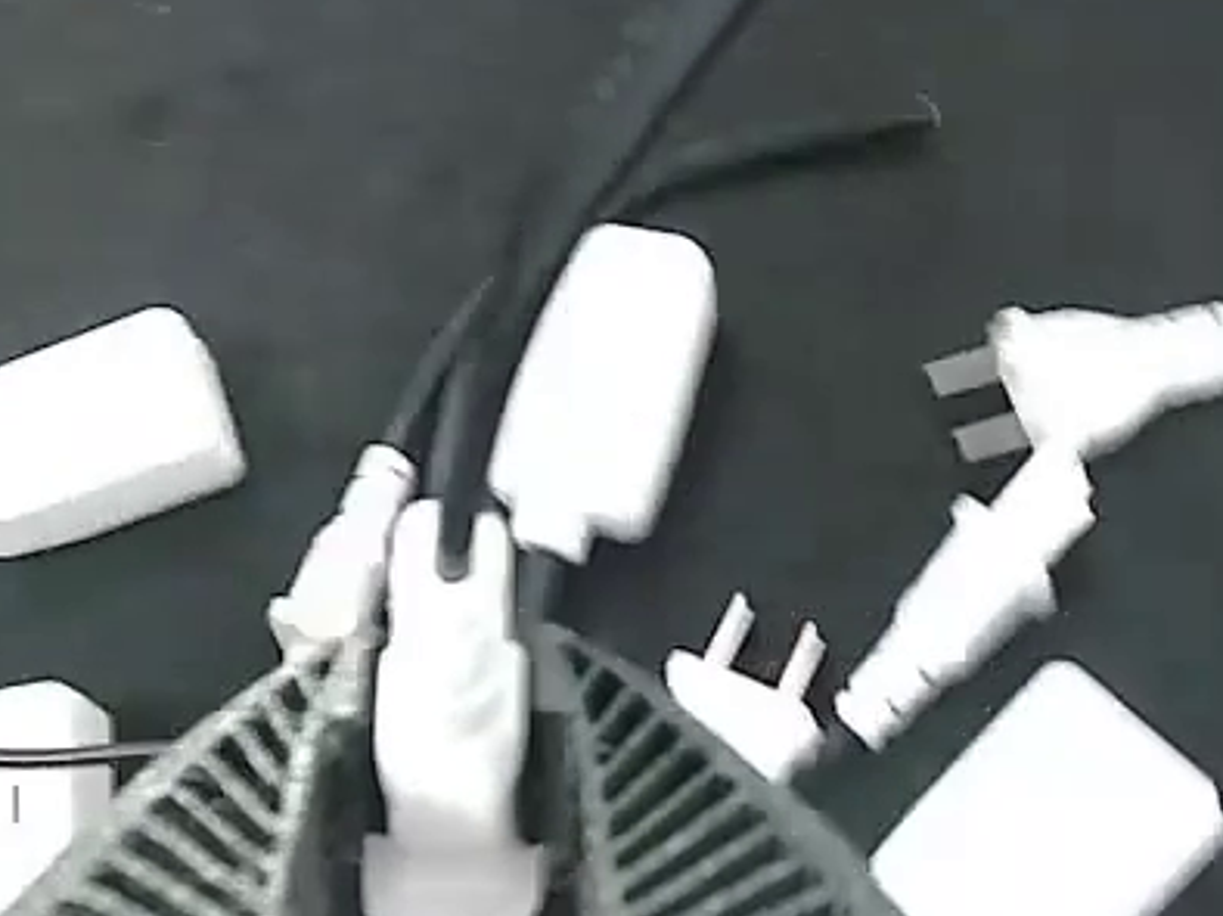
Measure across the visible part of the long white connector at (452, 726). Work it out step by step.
Real span ≈ 1.3 cm
Endpoints: (374, 721), (529, 732)
Apparent span = √((529 − 374)² + (732 − 721)²) = 155 px
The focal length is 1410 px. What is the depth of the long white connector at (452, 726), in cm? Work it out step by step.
Depth = focal length × real span / apparent span = 1410 × 1.3 / 155 = 11.8 cm
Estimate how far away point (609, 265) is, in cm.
23.9
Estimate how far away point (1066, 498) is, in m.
0.214
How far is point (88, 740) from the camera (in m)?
0.232
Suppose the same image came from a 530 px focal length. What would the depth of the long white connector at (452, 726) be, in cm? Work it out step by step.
Depth = focal length × real span / apparent span = 530 × 1.3 / 155 = 4.4 cm
